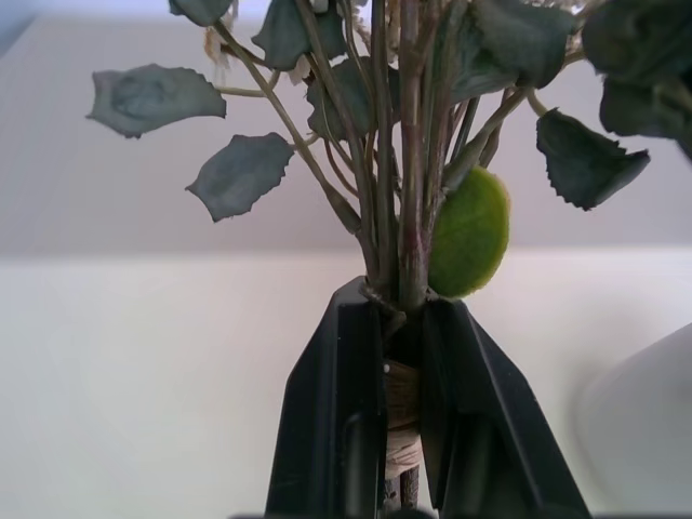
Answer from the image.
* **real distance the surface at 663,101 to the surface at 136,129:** 4.0 inches
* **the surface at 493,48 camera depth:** 3.0 inches
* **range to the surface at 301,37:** 3.5 inches
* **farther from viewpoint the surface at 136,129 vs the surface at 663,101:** the surface at 136,129
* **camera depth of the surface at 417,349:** 3.3 inches
